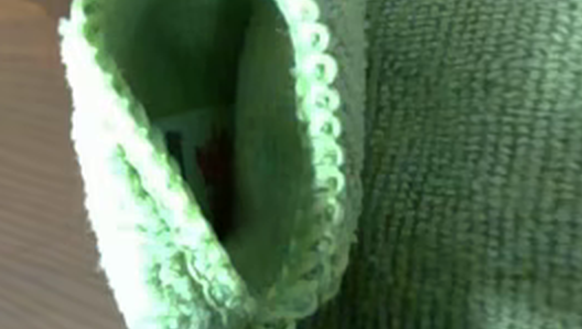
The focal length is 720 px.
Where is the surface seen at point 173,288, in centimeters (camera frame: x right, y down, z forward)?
(-1.2, 1.3, 7.5)

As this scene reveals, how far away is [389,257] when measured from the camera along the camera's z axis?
118mm

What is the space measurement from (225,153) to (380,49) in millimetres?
39

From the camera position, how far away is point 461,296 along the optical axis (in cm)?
11.3

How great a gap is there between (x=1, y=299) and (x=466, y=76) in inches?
6.74

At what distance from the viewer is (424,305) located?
11.5 cm

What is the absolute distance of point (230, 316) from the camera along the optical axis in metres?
0.074

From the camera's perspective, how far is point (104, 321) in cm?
19.8

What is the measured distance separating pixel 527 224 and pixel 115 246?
0.206ft

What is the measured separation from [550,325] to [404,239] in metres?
0.023

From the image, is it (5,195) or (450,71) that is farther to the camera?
(5,195)

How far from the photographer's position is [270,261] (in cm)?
8.3

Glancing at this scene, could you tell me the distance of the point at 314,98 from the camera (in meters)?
0.074

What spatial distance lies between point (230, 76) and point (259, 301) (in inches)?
1.33

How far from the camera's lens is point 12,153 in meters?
0.215

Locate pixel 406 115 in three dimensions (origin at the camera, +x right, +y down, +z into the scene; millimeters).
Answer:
(19, -8, 120)

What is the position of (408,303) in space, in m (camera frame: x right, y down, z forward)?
(0.017, 0.021, 0.116)

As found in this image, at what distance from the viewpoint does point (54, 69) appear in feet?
0.660
